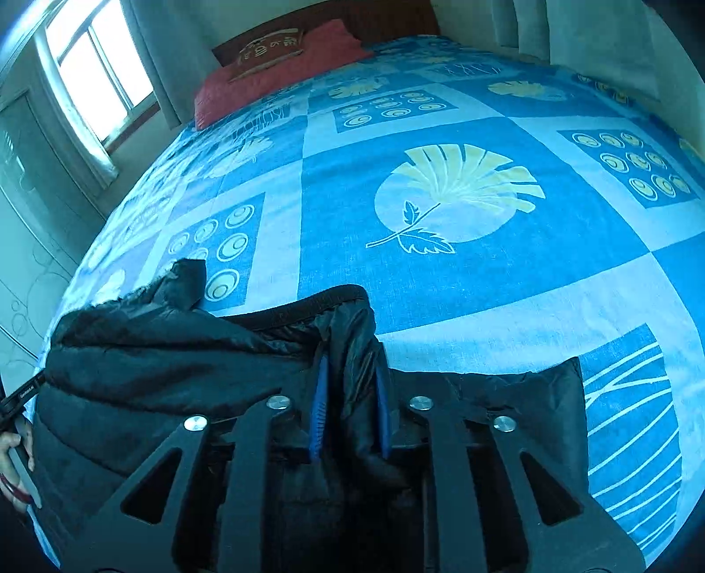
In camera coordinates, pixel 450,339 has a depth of 125 mm.
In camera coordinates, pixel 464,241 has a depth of 157 mm.
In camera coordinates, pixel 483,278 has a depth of 139 mm.
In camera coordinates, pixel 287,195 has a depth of 252 mm.
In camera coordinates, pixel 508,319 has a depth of 120 mm.
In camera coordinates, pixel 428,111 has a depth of 291 mm.
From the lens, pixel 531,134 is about 208 mm away.
